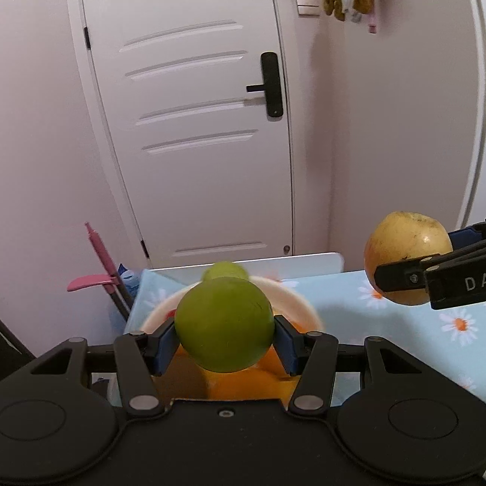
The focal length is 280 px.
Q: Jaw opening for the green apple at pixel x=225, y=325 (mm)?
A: around 47 mm
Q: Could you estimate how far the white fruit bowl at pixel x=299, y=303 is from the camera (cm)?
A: around 30.6 cm
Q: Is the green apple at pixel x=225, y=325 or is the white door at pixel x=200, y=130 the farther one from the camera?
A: the white door
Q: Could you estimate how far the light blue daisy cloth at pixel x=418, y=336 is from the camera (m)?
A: around 0.270 m
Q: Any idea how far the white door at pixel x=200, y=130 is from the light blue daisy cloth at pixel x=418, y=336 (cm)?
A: around 106.8 cm
